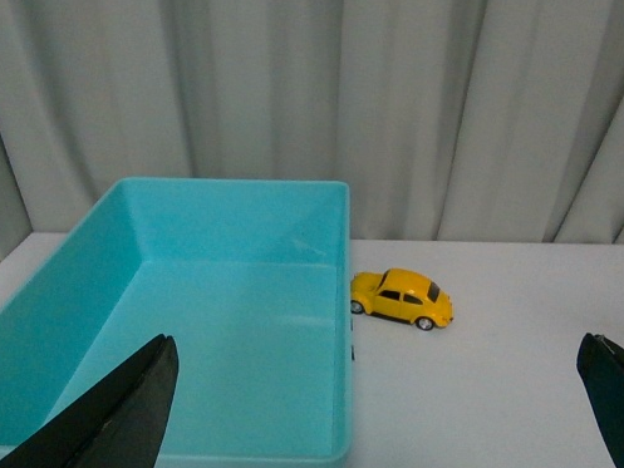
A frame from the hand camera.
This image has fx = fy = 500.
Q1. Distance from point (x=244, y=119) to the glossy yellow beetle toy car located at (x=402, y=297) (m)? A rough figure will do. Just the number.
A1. 0.25

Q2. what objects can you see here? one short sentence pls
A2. An empty teal bin and a small yellow toy car sit on a white table in front of a grey curtain.

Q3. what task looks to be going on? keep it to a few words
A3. Probably putting the toy car in the bin.

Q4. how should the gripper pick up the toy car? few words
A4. Grip gently across its sides.

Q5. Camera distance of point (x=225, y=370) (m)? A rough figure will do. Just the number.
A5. 0.43

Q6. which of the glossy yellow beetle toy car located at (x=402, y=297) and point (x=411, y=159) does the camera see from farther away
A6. point (x=411, y=159)

